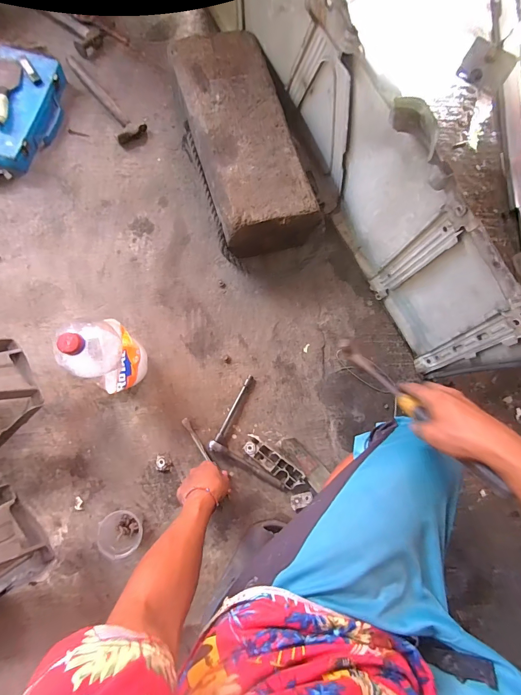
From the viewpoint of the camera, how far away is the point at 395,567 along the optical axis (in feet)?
1.438

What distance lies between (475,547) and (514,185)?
1.051m

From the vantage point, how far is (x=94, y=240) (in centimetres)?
83.4

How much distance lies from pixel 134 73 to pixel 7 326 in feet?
2.726

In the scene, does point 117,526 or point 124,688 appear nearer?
point 124,688

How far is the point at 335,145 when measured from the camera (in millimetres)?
779

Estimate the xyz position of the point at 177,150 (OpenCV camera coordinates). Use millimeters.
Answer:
(-234, -554, 920)

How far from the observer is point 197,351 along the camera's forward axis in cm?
78.8

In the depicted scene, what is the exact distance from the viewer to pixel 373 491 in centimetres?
46.8

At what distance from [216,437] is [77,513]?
0.322m

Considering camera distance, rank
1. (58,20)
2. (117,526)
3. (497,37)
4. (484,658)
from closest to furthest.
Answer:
(484,658) < (117,526) < (58,20) < (497,37)

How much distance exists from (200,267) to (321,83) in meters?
0.489

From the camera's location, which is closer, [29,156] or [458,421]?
[458,421]

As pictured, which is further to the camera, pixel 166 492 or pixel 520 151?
pixel 520 151

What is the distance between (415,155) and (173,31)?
96.5cm

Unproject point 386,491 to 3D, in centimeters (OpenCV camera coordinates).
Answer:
(18.0, 20.5, 46.9)

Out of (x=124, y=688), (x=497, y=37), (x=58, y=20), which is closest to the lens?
(x=124, y=688)

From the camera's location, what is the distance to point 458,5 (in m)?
1.334

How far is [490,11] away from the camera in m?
1.253

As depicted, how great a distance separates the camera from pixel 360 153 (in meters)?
0.717

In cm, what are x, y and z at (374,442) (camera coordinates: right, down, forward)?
(20.2, 16.9, 58.3)

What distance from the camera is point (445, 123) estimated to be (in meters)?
1.046

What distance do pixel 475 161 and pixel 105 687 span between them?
1.387m
